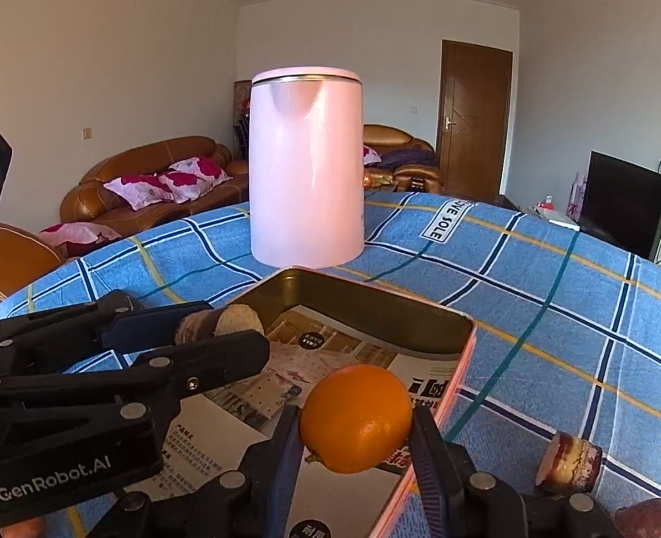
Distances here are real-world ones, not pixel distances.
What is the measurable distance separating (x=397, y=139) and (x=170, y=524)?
3.907 metres

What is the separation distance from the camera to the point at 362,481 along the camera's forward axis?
14.2 centimetres

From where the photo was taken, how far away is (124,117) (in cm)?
244.9

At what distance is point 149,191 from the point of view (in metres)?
2.026

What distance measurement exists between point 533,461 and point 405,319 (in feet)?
0.411

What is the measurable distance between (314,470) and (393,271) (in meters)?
0.242

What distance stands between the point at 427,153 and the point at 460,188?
992 mm

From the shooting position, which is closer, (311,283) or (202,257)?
(311,283)

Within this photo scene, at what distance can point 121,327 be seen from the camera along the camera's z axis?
0.425 ft

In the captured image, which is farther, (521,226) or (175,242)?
(175,242)

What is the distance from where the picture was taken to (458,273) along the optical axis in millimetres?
343

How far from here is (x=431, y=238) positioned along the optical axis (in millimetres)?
398

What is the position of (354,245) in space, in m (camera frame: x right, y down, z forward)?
(0.028, -0.027, 0.390)

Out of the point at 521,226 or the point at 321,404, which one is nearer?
the point at 321,404

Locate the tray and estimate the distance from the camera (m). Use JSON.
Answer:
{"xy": [453, 327], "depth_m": 0.205}

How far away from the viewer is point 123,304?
11.37 inches

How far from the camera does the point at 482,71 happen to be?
342.3 centimetres

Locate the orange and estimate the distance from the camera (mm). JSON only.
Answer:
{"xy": [357, 417], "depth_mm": 94}

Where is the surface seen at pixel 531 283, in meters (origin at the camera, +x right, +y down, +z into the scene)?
(0.206, 0.008, 0.308)
